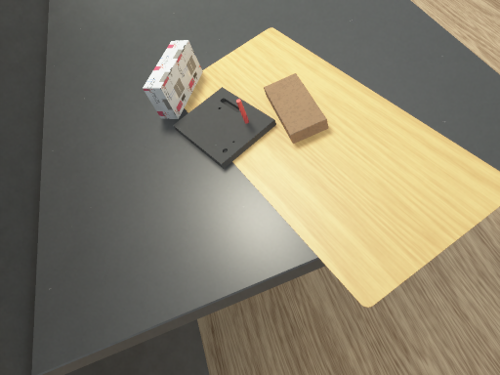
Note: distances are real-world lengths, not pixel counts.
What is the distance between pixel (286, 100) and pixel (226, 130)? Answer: 4.6 inches
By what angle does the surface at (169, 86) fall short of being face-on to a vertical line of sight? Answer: 90 degrees
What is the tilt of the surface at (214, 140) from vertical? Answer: 90 degrees
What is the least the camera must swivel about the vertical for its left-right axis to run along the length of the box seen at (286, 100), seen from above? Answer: 72 degrees
